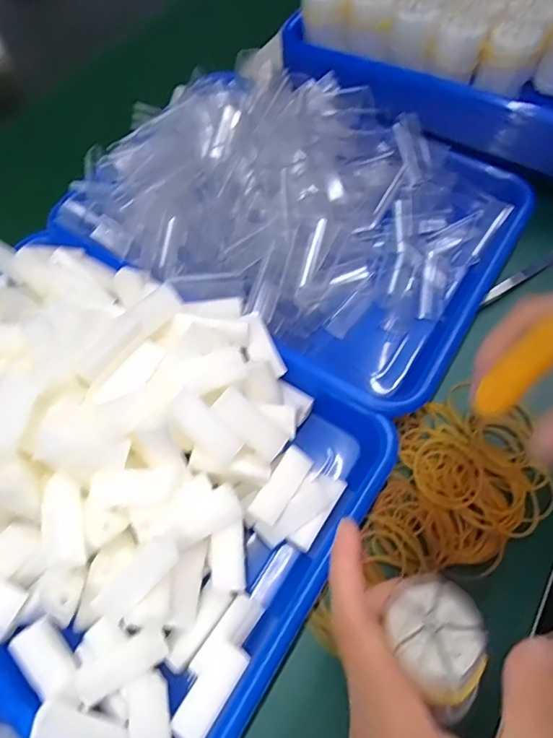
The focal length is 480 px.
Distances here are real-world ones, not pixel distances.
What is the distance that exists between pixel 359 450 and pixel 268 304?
119 millimetres

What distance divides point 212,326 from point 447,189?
0.25 metres

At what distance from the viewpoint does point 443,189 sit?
40.2cm

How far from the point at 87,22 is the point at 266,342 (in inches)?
73.60

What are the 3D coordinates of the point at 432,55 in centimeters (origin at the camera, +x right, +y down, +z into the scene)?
(13.1, -26.2, 40.5)

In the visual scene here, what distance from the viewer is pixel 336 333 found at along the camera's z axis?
14.20 inches

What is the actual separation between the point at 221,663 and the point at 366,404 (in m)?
0.17

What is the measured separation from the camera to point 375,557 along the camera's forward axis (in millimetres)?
289

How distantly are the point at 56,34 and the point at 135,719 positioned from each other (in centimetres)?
197.3

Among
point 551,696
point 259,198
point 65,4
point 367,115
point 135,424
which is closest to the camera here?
point 551,696

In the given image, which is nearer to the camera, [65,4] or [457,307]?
[457,307]

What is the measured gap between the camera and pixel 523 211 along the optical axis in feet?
1.28

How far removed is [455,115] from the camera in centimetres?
41.4

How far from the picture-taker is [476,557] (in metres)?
0.28

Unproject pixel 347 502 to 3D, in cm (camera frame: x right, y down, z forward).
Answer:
(4.4, 8.3, 29.9)

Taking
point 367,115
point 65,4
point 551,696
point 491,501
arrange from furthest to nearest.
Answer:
point 65,4
point 367,115
point 491,501
point 551,696

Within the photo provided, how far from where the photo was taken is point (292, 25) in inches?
17.54

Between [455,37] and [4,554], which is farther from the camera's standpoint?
[455,37]

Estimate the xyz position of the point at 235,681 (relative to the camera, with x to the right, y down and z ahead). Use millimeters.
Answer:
(-21, 160, 248)

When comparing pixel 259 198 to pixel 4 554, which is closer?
pixel 4 554

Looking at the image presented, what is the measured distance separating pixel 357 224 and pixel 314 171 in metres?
0.06

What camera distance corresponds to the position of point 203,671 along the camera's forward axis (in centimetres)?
25.1

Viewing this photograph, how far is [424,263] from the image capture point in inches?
14.82
